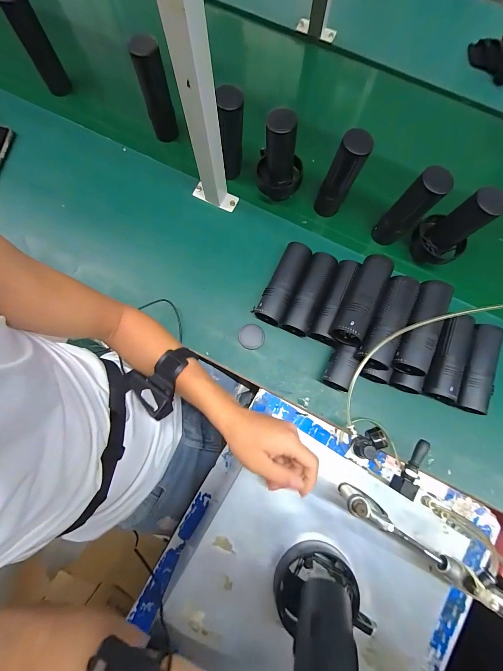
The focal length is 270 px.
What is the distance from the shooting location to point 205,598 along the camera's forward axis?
0.331 meters

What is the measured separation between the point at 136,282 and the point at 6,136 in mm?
461

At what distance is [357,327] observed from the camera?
17.40 inches

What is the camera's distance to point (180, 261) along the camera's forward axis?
0.631 metres

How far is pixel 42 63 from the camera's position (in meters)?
0.613

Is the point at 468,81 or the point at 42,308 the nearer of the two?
the point at 42,308

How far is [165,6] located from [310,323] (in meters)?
0.455

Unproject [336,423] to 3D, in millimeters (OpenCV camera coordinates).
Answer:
(164, 169, 518)

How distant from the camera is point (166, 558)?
482 mm

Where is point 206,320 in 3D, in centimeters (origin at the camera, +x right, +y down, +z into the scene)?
(-9.6, -3.3, 58.0)

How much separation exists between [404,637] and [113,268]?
794 mm

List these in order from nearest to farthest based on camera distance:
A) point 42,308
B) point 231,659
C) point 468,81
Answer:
point 42,308
point 231,659
point 468,81

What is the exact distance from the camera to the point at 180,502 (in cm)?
51.4

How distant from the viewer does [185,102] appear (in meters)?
0.392

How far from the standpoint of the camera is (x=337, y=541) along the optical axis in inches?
13.54

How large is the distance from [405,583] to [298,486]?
0.200 meters

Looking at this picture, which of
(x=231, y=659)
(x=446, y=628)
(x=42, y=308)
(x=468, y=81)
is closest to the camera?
(x=42, y=308)

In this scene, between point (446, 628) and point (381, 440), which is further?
point (446, 628)

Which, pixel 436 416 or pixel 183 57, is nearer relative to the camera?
pixel 183 57

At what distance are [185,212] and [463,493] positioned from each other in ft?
2.674

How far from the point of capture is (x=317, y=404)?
1.717 ft

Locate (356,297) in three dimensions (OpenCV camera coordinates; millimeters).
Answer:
(185, -68, 476)

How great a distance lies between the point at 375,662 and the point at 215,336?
509 mm
